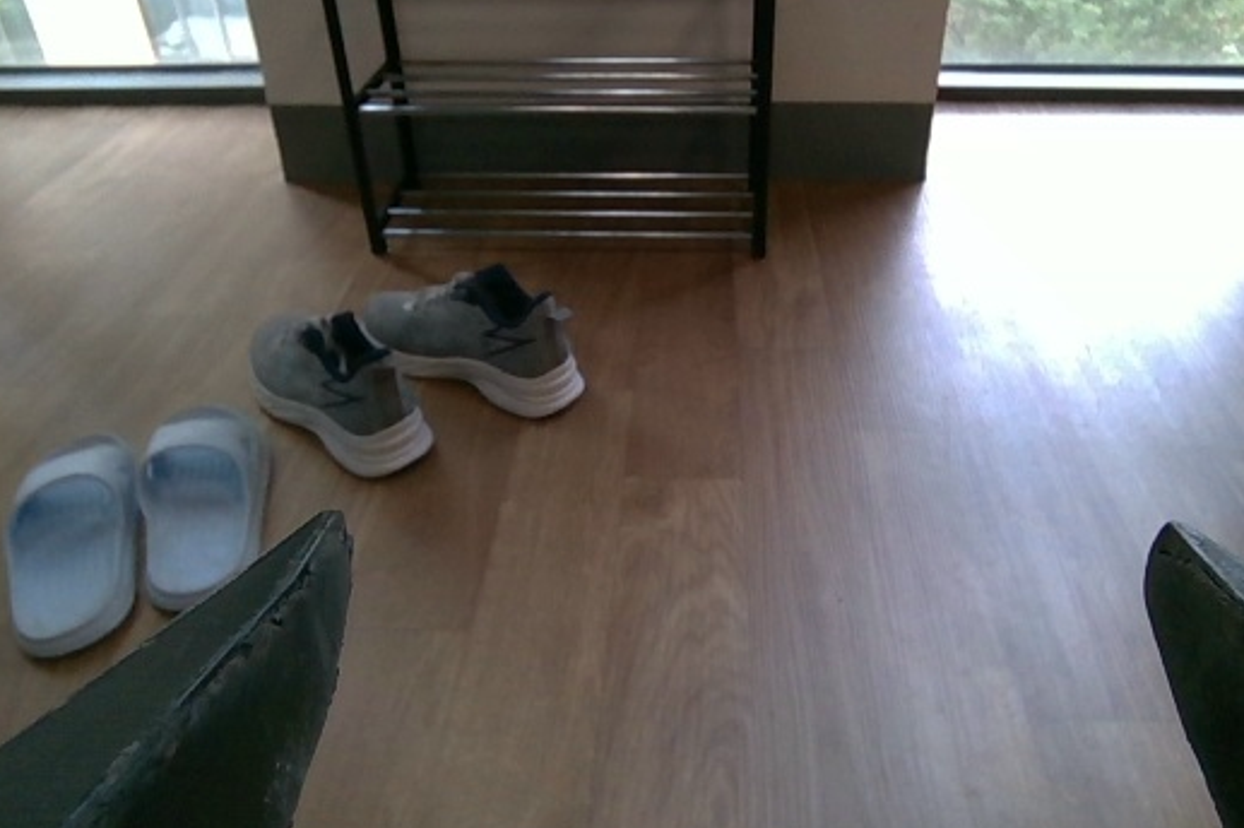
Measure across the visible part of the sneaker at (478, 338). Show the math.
Physical size ≈ 11.7 cm
Edges: (463, 379), (504, 271)
Size in pixels = sqrt((504 - 463)^2 + (379 - 271)^2) = 116 px
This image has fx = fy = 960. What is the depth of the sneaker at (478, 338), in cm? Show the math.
Distance from the camera = focal length * physical size / size in pixels = 960 * 11.7 / 116 = 96.8 cm
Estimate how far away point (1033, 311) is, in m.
1.133
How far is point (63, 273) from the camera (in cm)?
121.4
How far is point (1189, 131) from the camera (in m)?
1.624
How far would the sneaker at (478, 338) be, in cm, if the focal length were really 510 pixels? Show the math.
Distance from the camera = focal length * physical size / size in pixels = 510 * 11.7 / 116 = 51.4 cm
